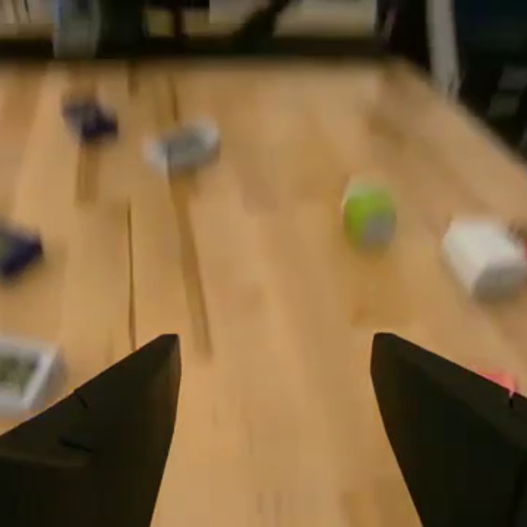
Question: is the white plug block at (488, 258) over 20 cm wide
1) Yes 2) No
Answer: 2

